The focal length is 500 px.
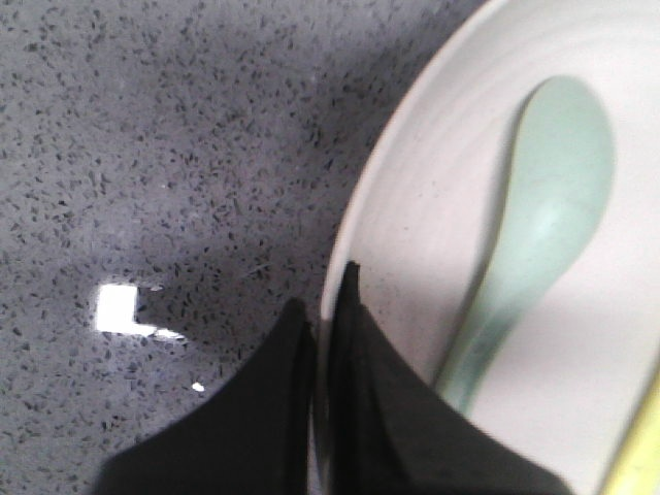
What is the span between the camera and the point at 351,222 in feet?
0.426

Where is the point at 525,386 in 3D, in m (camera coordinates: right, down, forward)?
(0.071, 0.059, 0.186)

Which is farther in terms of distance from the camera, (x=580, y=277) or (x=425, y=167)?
(x=580, y=277)

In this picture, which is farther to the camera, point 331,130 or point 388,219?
point 331,130

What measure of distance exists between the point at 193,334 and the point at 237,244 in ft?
0.112

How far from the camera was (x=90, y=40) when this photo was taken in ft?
0.555

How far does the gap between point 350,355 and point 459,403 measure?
10.0cm

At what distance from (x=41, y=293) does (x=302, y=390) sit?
115 millimetres

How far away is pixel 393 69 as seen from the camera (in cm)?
17.9

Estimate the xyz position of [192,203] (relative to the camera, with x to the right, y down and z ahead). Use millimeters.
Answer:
(-47, -7, 173)

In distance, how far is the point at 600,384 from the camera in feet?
0.629

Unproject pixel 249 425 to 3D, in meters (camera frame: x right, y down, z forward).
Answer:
(-0.011, 0.027, 0.069)

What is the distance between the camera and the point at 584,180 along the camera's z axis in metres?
0.177

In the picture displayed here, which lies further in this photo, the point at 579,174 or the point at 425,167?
the point at 579,174

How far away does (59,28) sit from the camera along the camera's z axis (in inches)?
6.62

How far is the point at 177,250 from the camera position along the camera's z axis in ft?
0.566

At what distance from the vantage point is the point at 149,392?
17.2 centimetres

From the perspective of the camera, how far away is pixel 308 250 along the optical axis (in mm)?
177

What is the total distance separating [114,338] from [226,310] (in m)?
0.037

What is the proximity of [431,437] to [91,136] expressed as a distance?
0.149m

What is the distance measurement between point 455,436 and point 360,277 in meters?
0.084
